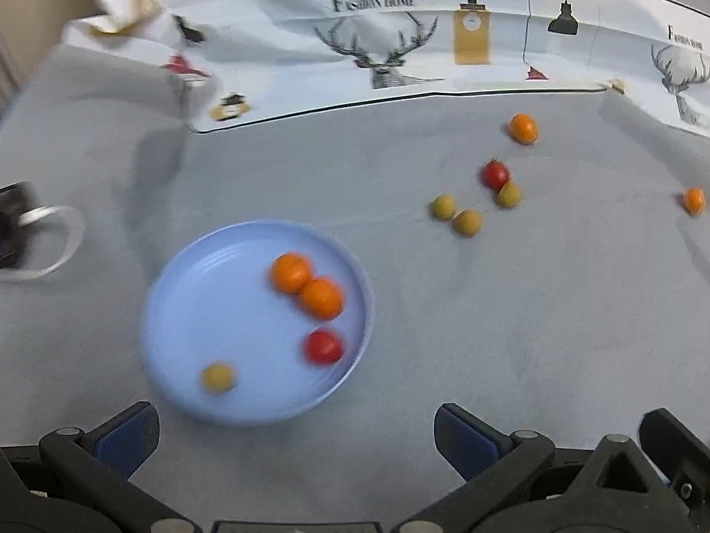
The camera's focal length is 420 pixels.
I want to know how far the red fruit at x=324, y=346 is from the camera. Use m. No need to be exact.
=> I'd estimate 0.33 metres.
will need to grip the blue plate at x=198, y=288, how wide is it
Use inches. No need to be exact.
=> Close to 8 inches.
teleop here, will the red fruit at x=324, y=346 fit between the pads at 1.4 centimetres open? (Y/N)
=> N
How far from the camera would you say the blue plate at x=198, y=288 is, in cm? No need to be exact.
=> That's 39 centimetres.
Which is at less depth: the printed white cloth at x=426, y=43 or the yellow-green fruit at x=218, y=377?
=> the yellow-green fruit
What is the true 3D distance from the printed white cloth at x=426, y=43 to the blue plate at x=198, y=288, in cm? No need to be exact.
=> Around 51 centimetres, point to point.
